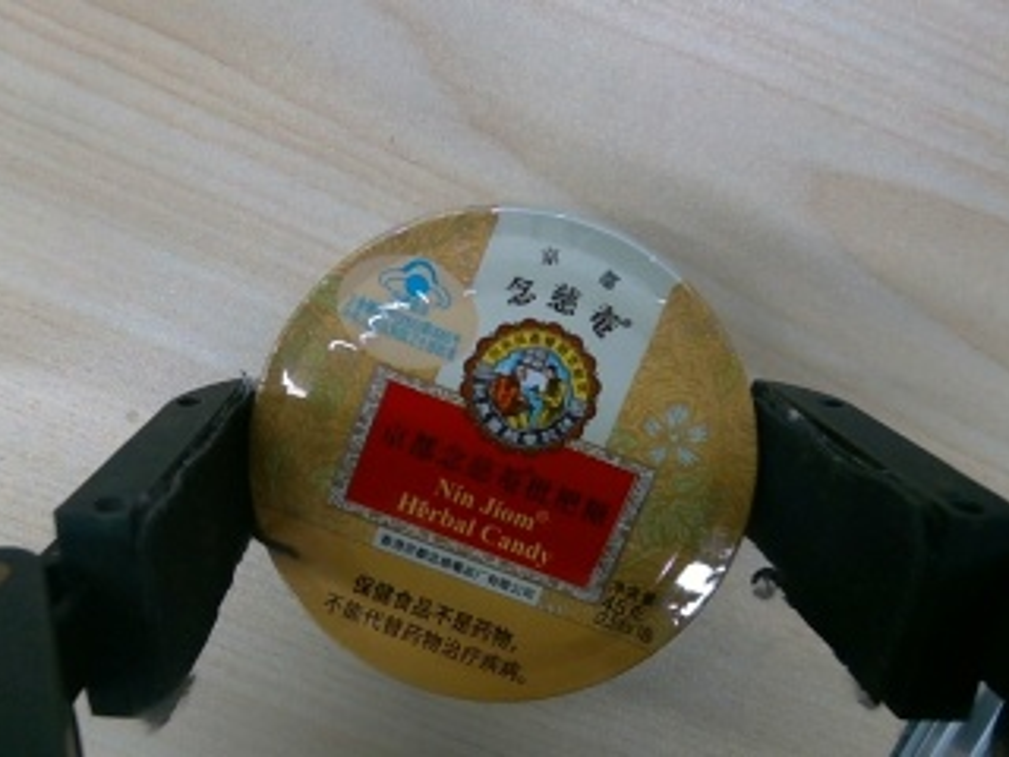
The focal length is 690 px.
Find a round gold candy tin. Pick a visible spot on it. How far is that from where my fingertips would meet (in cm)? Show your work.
Where the fingertips would meet: pixel (494, 418), depth ~ 11.2 cm
Round gold candy tin: pixel (502, 436), depth ~ 9.5 cm
Ahead = object depth - fingertip depth = 9.5 - 11.2 = -1.7 cm
Right of the fingertips ~ 0.0 cm
Down from the fingertips ~ 0.2 cm
Total distance = sqrt(ahead**2 + right**2 + down**2) = sqrt((-1.7)**2 + 0.0**2 + 0.2**2) = 1.7 cm
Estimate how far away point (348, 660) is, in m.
0.125
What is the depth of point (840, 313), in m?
0.114
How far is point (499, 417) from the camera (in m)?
0.094
